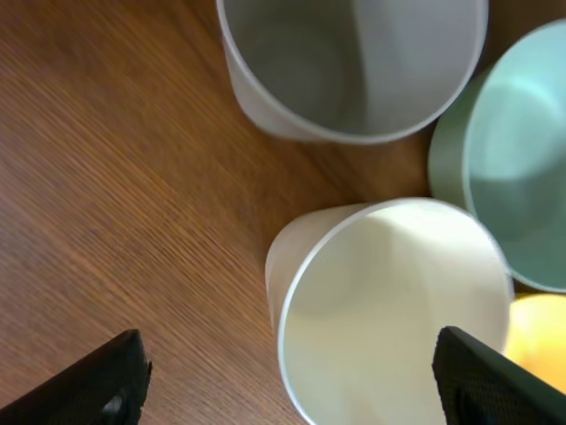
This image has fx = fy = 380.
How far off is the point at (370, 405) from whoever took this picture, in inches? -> 5.2
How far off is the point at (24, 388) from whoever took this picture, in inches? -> 6.7
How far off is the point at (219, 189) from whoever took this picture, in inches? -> 7.2
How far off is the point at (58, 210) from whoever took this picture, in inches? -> 6.6
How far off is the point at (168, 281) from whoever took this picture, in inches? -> 7.1
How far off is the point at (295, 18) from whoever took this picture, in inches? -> 7.2
